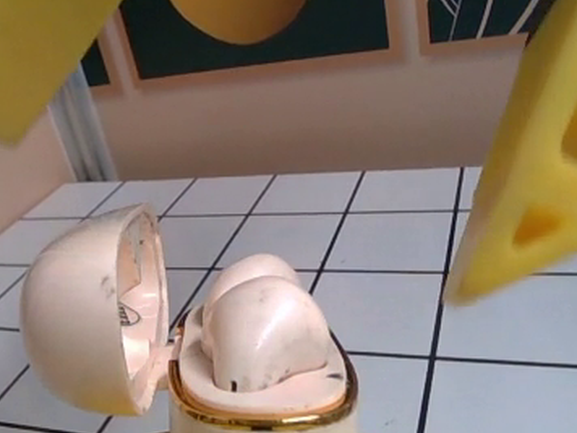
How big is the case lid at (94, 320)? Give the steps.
True size ~ 2.4 cm
Endpoints: (85, 223), (104, 410)
Apparent size = sqrt((104 - 85)**2 + (410 - 223)**2) = 188 px
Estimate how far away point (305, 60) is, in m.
0.71
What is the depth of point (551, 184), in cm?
8.1
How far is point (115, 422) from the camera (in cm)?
42.2
